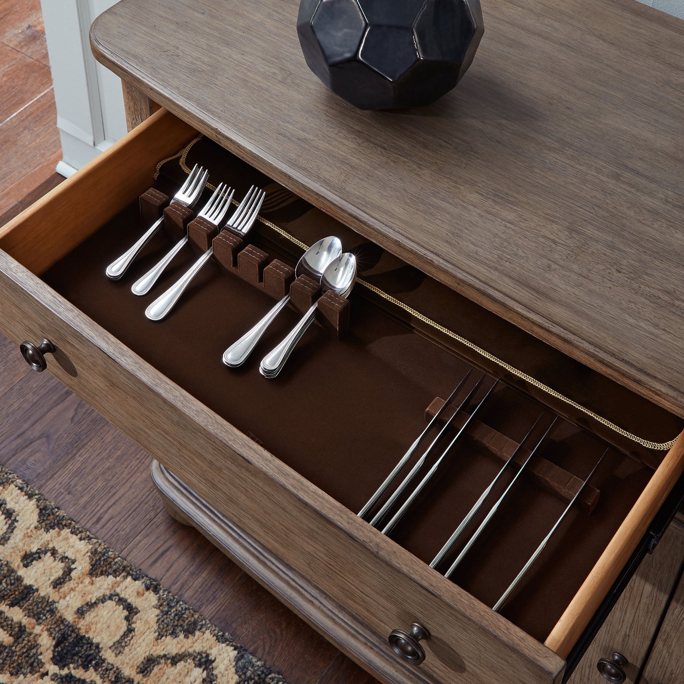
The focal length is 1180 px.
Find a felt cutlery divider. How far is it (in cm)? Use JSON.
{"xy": [247, 261], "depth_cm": 124.9}
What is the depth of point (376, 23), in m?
1.10
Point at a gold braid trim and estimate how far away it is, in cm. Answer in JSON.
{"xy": [446, 331], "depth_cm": 123.7}
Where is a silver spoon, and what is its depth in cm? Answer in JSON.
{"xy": [302, 268], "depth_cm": 126.0}
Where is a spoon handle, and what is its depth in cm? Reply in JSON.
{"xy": [287, 346], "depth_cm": 121.5}
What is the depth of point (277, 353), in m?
1.21
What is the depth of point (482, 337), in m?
1.23
